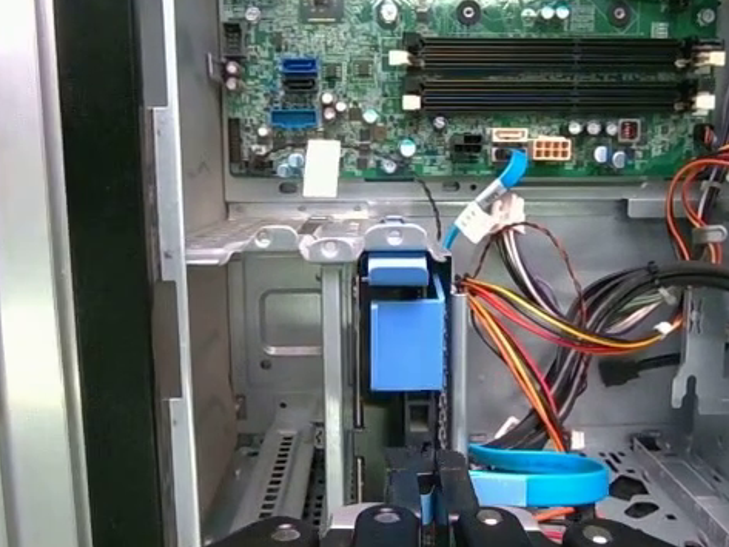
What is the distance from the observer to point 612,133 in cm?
29.1

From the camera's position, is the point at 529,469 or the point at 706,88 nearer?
the point at 529,469

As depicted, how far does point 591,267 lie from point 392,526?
24.7 centimetres

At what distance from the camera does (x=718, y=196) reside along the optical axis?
29.6 centimetres

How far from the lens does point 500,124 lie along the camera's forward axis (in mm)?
301

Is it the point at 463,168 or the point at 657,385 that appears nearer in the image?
the point at 463,168

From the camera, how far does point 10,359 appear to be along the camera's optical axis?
13.43 inches

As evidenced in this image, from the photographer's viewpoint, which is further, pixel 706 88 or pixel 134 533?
pixel 706 88

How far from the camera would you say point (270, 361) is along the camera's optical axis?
0.336 meters

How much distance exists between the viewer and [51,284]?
1.096 feet

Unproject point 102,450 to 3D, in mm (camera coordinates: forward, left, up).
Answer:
(162, 68, -46)

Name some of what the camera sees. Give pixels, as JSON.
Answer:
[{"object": "blue flat cable", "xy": [540, 470]}]

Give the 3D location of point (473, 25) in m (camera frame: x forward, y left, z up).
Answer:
(0.293, -0.054, 0.123)

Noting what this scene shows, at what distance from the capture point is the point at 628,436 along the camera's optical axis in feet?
1.129

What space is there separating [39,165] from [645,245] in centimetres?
32.6

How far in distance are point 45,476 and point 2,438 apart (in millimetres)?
32

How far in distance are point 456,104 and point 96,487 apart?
223 millimetres

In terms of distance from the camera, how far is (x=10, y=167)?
1.060 feet
